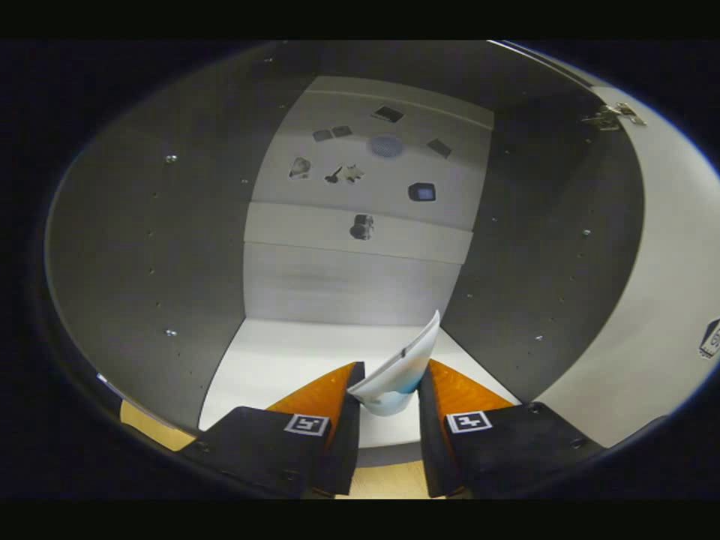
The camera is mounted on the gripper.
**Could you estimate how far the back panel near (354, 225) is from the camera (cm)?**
The back panel near (354, 225) sits about 32.8 cm away.

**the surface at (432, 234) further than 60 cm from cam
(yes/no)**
No

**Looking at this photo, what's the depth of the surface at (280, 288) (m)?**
I'd say 0.343 m.

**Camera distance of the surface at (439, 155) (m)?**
0.306 m from the camera.

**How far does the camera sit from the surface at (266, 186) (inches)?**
11.9 in from the camera.

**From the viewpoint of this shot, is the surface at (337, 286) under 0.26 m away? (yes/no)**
No

